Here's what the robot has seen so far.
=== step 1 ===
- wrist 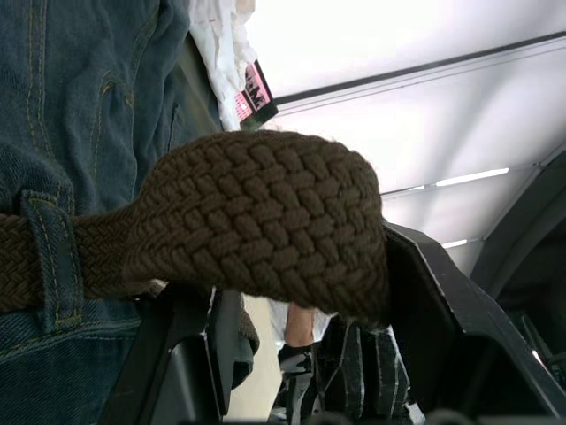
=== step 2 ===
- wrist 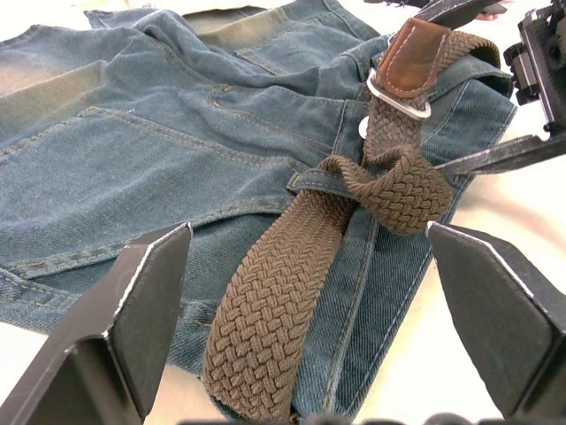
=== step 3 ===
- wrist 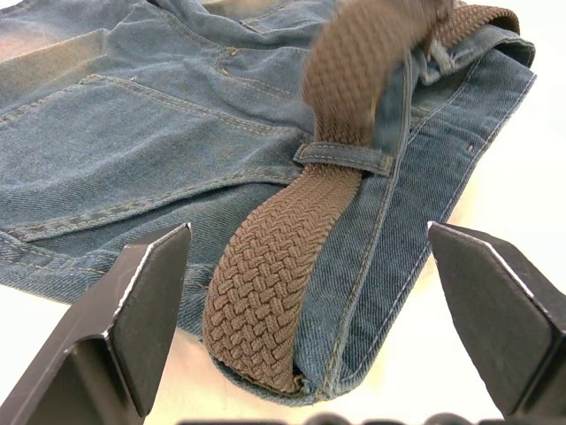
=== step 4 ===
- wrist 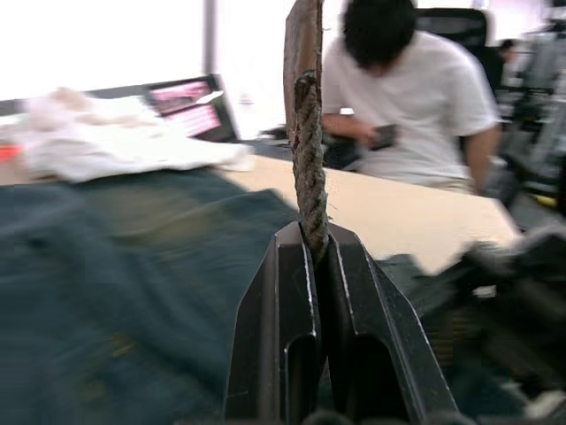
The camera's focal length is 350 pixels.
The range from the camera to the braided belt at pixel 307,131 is 7.3 cm.
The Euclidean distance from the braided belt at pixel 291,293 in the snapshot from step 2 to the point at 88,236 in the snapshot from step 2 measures 11.6 cm.
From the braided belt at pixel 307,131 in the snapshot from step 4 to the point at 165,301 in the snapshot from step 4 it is 21.0 cm.
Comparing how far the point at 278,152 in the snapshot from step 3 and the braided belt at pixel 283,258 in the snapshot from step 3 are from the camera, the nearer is the braided belt at pixel 283,258 in the snapshot from step 3.
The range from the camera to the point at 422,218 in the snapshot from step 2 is 15.0 cm.
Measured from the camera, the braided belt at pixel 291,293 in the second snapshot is 12.6 cm away.
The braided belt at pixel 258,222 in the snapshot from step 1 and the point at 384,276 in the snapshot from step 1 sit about 2.9 cm from each other.
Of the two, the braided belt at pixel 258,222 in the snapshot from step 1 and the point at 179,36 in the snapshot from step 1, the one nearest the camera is the braided belt at pixel 258,222 in the snapshot from step 1.
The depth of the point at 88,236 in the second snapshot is 17.6 cm.
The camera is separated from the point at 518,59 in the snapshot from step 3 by 22.9 cm.
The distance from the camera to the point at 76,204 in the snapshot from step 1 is 17.1 cm.
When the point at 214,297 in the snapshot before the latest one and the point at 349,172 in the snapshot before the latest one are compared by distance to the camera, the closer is the point at 214,297 in the snapshot before the latest one.
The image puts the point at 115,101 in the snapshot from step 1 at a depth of 22.4 cm.
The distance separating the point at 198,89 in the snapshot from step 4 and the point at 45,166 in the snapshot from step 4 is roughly 67.9 cm.
